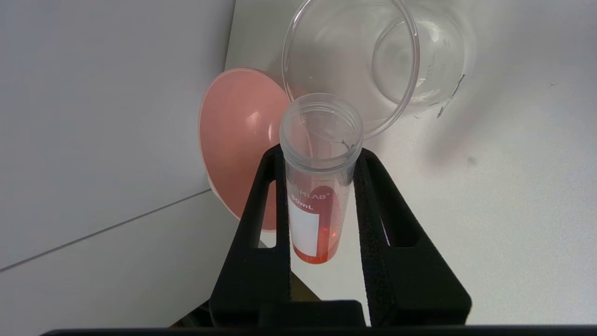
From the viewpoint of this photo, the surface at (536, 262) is 21.3 centimetres away.
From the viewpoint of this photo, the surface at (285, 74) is 17.8 centimetres away.
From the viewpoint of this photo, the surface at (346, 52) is 26.2 centimetres away.
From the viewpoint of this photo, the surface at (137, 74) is 29.7 centimetres away.
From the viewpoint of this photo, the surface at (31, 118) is 25.1 centimetres away.
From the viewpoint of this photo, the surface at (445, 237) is 25.1 centimetres away.
